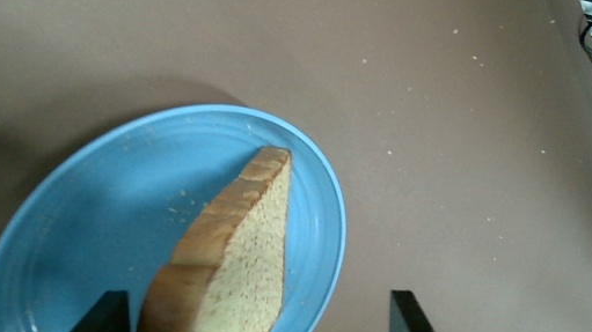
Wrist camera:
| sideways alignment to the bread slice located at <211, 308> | 1.7 cm to the left |
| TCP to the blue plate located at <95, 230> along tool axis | 5.7 cm |
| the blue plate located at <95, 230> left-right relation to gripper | left |
